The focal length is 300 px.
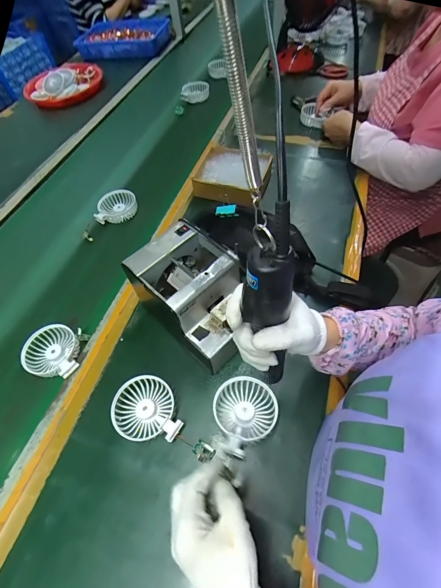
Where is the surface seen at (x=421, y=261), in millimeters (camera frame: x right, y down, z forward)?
(628, -101, 926)

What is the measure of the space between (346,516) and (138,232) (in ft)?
2.08

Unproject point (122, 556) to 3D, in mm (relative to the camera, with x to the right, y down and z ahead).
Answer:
(-121, 326, 368)

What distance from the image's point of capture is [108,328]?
20.86 inches

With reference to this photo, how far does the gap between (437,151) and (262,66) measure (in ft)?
1.75

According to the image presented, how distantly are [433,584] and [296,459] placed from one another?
240 millimetres

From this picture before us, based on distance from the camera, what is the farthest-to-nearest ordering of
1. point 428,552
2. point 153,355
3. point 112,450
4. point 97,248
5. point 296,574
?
point 97,248, point 153,355, point 112,450, point 296,574, point 428,552

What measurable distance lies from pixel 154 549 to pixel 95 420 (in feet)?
0.60

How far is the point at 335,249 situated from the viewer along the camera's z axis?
2.012 ft

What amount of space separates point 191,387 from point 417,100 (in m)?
0.75

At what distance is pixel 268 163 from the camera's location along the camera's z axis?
2.262 ft

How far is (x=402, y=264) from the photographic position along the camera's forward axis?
38.58 inches

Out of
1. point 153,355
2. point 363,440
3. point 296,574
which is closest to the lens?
point 363,440

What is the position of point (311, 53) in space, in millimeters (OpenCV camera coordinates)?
(230, -611, 752)

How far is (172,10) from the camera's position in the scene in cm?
94.3

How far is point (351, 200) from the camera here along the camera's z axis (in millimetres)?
682

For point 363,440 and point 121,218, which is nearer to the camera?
point 363,440

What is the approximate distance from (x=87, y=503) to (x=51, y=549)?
0.06m

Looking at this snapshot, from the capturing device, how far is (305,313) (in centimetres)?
30.0

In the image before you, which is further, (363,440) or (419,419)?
(363,440)

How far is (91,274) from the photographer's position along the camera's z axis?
2.198ft

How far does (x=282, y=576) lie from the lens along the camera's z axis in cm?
34.4

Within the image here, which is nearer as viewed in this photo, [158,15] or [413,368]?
[413,368]
